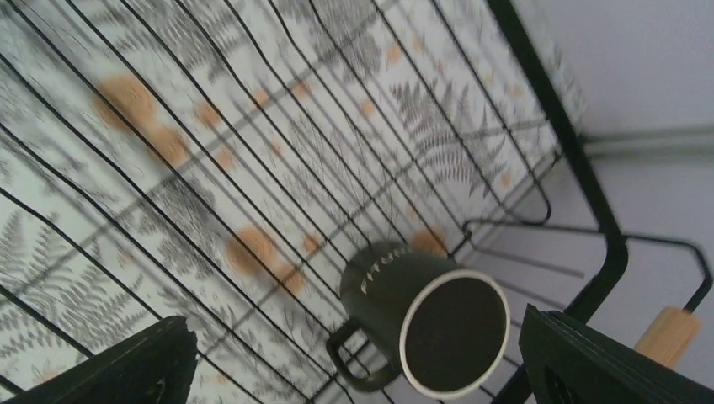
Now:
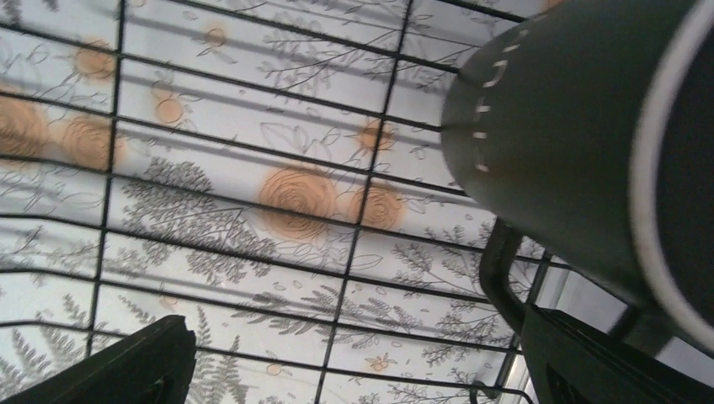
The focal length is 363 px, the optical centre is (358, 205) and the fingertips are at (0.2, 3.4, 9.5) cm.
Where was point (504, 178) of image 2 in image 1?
[370, 299]
